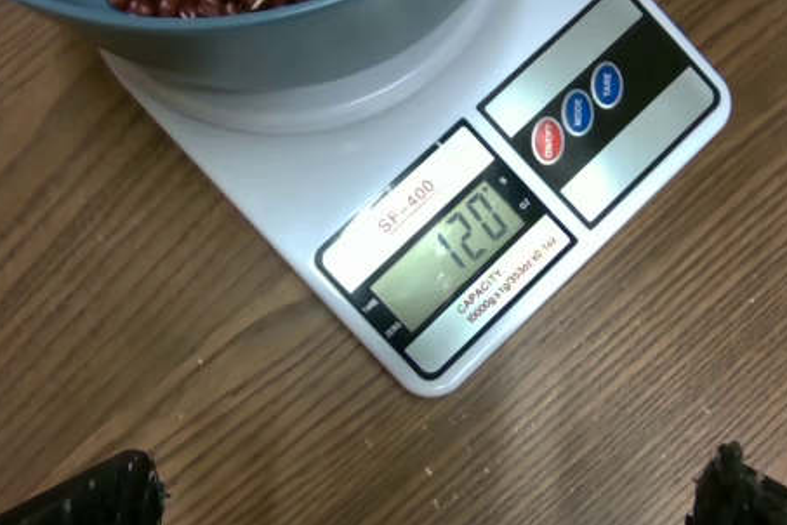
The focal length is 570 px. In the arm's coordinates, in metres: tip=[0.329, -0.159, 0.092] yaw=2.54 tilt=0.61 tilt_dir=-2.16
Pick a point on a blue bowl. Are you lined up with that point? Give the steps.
Blue bowl: at (308, 42)
Going straight down, the gripper lands at: (435, 429)
Gap right in the image ~ -0.028 m
Gap up in the image ~ 0.088 m
Image right, in the arm's axes = (cos(yaw), sin(yaw)) = (cos(2.54), sin(2.54)) = (-0.824, 0.566)
Image up, in the arm's axes = (-sin(yaw), cos(yaw)) = (-0.566, -0.824)
Move = gap right * image right + gap up * image up = -0.028 * (-0.824, 0.566) + 0.088 * (-0.566, -0.824) = (-0.027, -0.088) m
Target = tip + move = (0.329, -0.159) + (-0.027, -0.088) = (0.302, -0.247) m
Length of the move = sqrt((-0.027)**2 + (-0.088)**2) = 0.092 m
Lined up (within 0.02 m)? 0.092 >= 0.02, so no
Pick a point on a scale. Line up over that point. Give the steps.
Scale: at (436, 178)
Going straight down, the gripper lands at: (435, 429)
Gap right in the image ~ 0.001 m
Gap up in the image ~ 0.080 m
Image right, in the arm's axes = (cos(yaw), sin(yaw)) = (cos(2.54), sin(2.54)) = (-0.824, 0.566)
Image up, in the arm's axes = (-sin(yaw), cos(yaw)) = (-0.566, -0.824)
Move = gap right * image right + gap up * image up = 0.001 * (-0.824, 0.566) + 0.080 * (-0.566, -0.824) = (-0.046, -0.065) m
Target = tip + move = (0.329, -0.159) + (-0.046, -0.065) = (0.283, -0.224) m
Length of the move = sqrt((-0.046)**2 + (-0.065)**2) = 0.080 m
Already lined up (within 0.02 m)? 0.080 >= 0.02, so no
